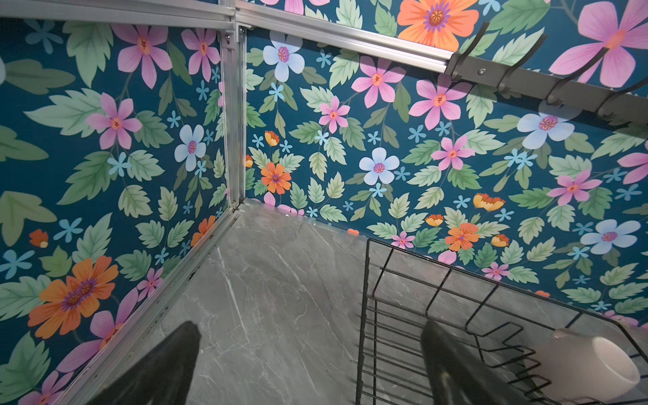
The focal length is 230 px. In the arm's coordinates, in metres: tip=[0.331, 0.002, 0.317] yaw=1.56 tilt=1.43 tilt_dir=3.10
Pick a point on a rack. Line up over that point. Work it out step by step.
Rack: pixel (390, 361)
Going straight down, the gripper lands: below the image
Gap right in the image: about 0.195 m
Gap up in the image: about 0.119 m
Image right, in the arm's axes = (cos(yaw), sin(yaw)) = (cos(1.56), sin(1.56)) = (0.011, 1.000)
Image up, in the arm's axes = (-sin(yaw), cos(yaw)) = (-1.000, 0.011)
Move = gap right * image right + gap up * image up = 0.195 * (0.011, 1.000) + 0.119 * (-1.000, 0.011) = (-0.117, 0.196) m
Target = tip + move = (0.331, 0.002) + (-0.117, 0.196) = (0.214, 0.198) m
Distance to move = sqrt((-0.117)^2 + 0.196^2) = 0.228 m
Lined up before moving (within 0.02 m)? 0.228 >= 0.02, so no
